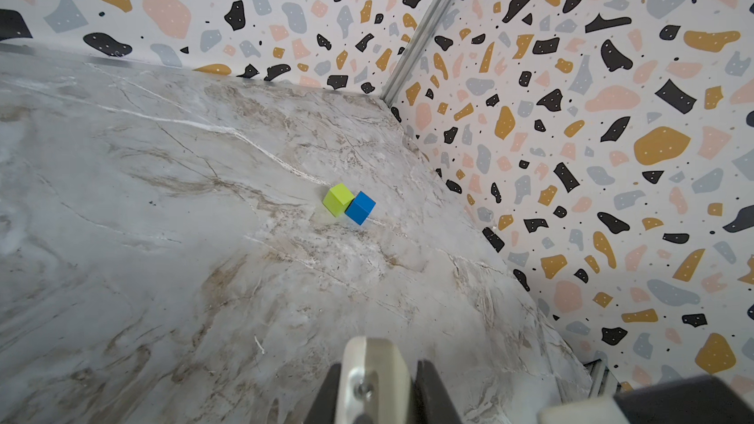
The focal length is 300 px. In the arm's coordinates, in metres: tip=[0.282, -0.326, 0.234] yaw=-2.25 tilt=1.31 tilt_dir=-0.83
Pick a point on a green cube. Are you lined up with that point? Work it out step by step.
Green cube: pixel (337, 200)
Going straight down, the gripper lands at: (376, 385)
Offset right in the image ≈ 0.048 m (as if seen from straight overhead; perspective puts the point's pixel left of the landing spot)
Offset up in the image ≈ 0.286 m
Image right, in the arm's axes = (cos(yaw), sin(yaw)) = (cos(-2.25), sin(-2.25)) = (-0.628, -0.778)
Image up, in the arm's axes = (-sin(yaw), cos(yaw)) = (0.778, -0.628)
Move = offset right × image right + offset up × image up = 0.048 × (-0.628, -0.778) + 0.286 × (0.778, -0.628) = (0.192, -0.217) m
New position = tip + move = (0.282, -0.326) + (0.192, -0.217) = (0.474, -0.543) m
Distance to move = √(0.192² + (-0.217)²) = 0.290 m
Lined up (within 0.02 m)? 0.290 ≥ 0.02, so no
